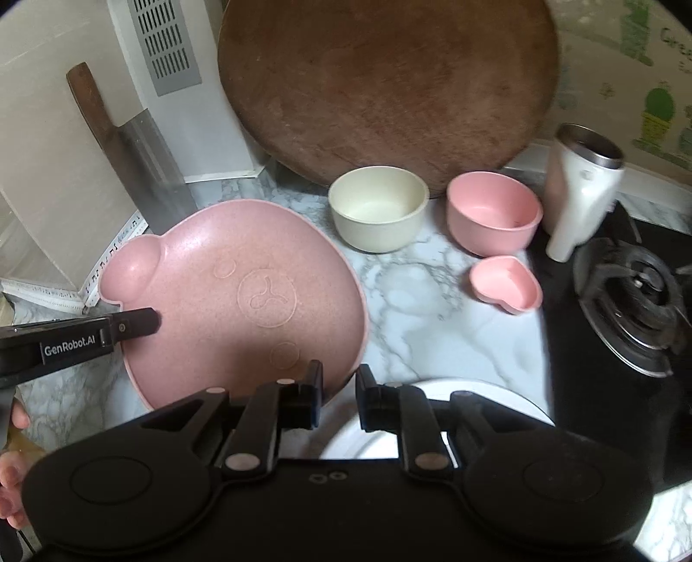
Of the cream bowl @ (378, 208) and the round wooden board @ (384, 87), the one in front from the camera's view is the round wooden board.
The additional distance from the camera to the pink bowl @ (492, 212), beyond the marble counter @ (432, 329), is 7 centimetres.
Along the camera's viewing axis, the small heart-shaped pink dish @ (505, 283) is 31 centimetres out.
The straight-line distance between the cleaver @ (143, 151) and the surface at (185, 289) is 27 centimetres.
Between the cleaver @ (143, 151) and the pink bear-shaped plate @ (242, 303), the one lying at greater depth is the cleaver.
